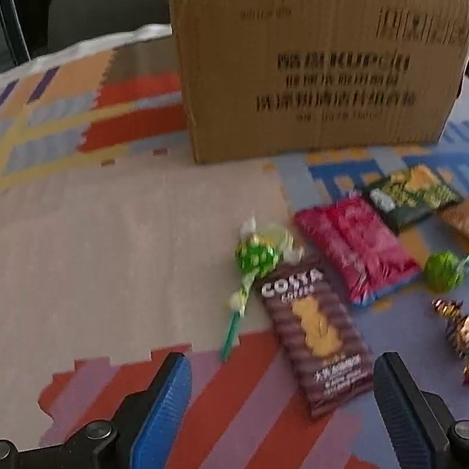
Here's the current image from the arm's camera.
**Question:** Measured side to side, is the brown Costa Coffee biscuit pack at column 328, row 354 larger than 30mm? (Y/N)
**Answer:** Y

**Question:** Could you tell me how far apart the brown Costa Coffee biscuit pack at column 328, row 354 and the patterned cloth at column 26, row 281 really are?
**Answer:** 214mm

